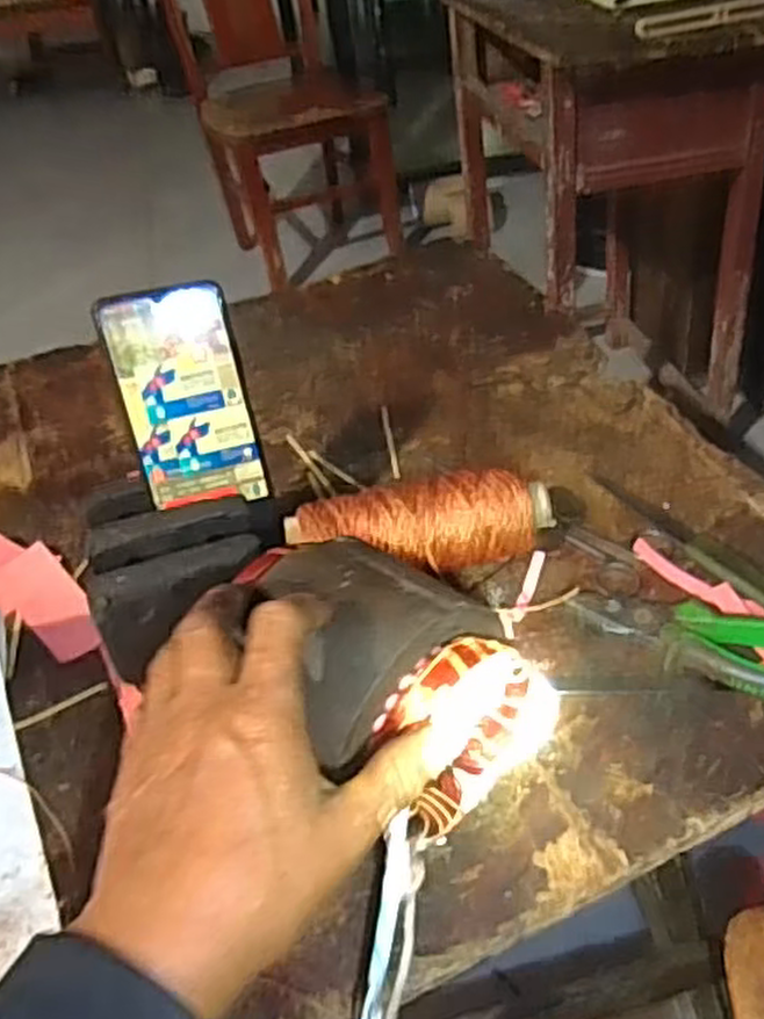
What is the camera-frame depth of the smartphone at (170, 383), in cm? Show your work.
Edges: (154, 289), (205, 501)
Physical span across the view ≈ 14.0 cm
Span in pixels = √((205 - 154)² + (501 - 289)²) = 218 px
Focal length ≈ 860 px
Distance = focal length × physical span / span in pixels = 860 × 14.0 / 218 = 55.2 cm
